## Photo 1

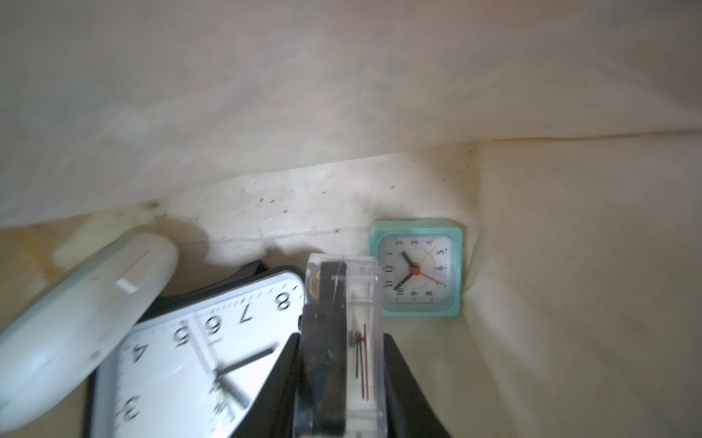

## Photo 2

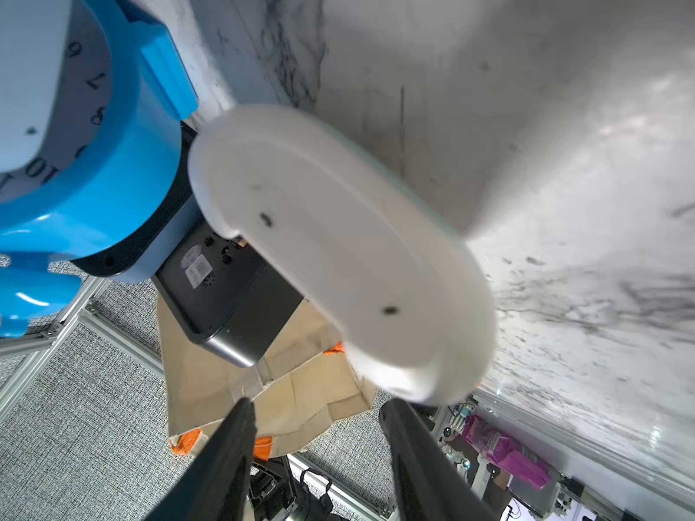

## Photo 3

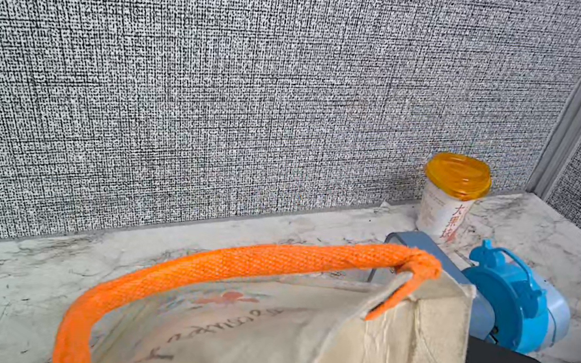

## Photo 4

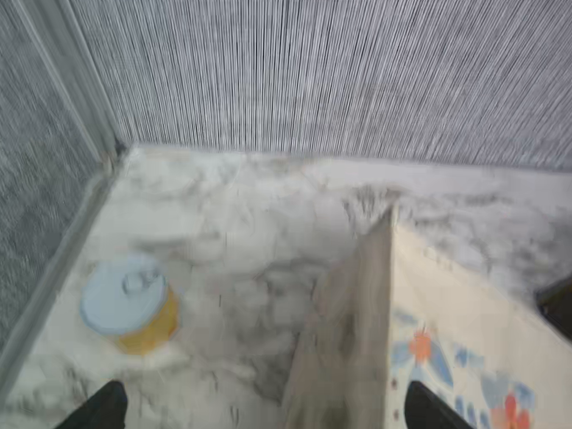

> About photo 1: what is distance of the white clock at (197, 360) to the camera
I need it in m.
0.17
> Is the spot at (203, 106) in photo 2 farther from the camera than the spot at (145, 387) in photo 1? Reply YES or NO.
NO.
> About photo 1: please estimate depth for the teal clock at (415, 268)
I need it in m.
0.22
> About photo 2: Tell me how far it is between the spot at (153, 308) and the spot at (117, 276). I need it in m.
0.71
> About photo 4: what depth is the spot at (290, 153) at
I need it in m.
0.49
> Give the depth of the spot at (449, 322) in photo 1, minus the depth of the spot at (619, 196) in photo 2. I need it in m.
0.15
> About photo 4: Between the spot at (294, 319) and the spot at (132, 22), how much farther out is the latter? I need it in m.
0.06
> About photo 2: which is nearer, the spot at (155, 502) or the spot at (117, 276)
spot at (117, 276)
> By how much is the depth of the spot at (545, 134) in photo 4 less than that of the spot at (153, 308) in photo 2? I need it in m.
0.27
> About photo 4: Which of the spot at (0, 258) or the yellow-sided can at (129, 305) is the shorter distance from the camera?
yellow-sided can at (129, 305)
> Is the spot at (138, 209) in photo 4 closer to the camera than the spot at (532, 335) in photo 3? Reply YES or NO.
YES.
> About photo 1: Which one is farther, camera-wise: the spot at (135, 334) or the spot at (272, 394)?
spot at (135, 334)
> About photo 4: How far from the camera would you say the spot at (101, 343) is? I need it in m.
0.26
